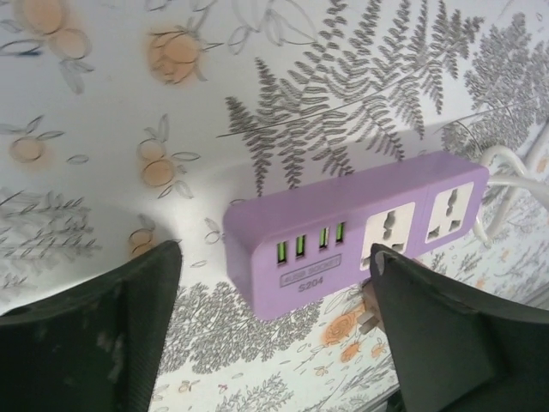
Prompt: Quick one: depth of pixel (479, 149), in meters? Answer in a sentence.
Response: Pixel (479, 149) sits 0.239 m from the camera.

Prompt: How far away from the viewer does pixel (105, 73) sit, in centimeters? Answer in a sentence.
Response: From where the picture was taken, pixel (105, 73) is about 11.1 cm away.

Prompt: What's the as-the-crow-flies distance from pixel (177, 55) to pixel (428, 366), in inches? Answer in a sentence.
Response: From pixel (177, 55) to pixel (428, 366) it is 5.0 in.

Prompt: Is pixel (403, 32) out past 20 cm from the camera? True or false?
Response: False

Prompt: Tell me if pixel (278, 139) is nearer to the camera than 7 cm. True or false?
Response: False

